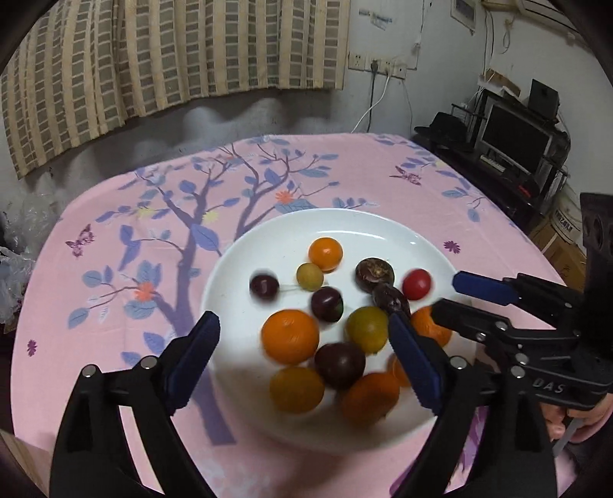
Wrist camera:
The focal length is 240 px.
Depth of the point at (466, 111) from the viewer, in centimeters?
88.3 cm.
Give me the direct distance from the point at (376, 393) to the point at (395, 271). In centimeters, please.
15.3 cm.
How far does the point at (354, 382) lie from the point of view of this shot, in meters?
0.142 m.
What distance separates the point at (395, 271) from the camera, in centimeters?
24.9 cm.
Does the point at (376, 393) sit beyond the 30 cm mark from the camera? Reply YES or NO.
NO.
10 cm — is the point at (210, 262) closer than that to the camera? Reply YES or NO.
NO.
